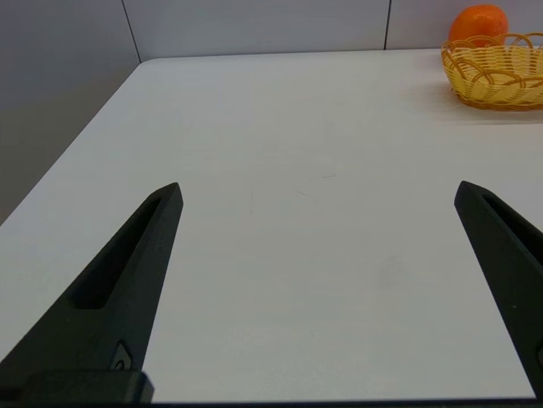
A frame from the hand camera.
What's the range from the camera to the surface at column 278, row 343? Answer: It's 8 inches away.
what is distance between the surface at column 231, row 275 and the surface at column 123, row 100 Answer: The distance is about 14 inches.
distance camera the surface at column 155, row 349 Answer: The camera is 9 inches from the surface at column 155, row 349.
